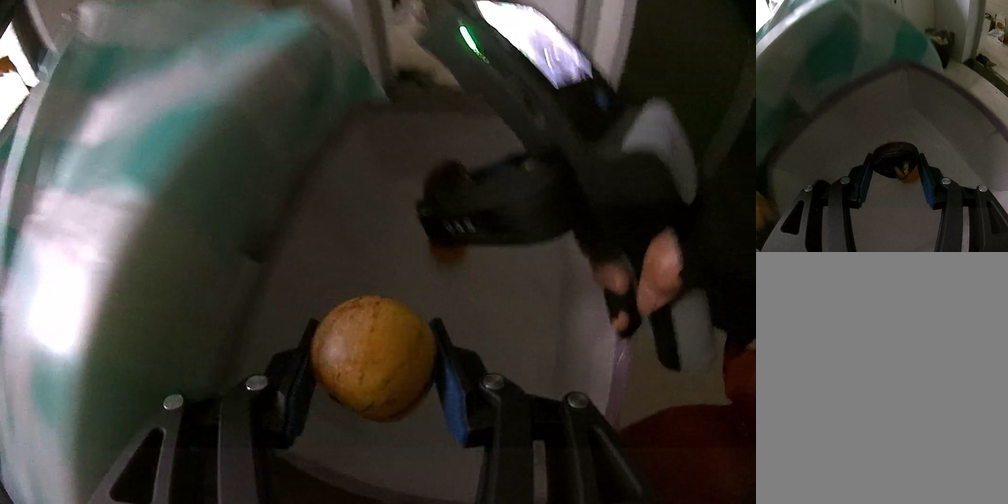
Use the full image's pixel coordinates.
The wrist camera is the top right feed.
* **the dark wrinkled fruit near (895, 156) real width:** 4 cm
* **lens-to-small orange fruit near (911, 177) distance:** 19 cm
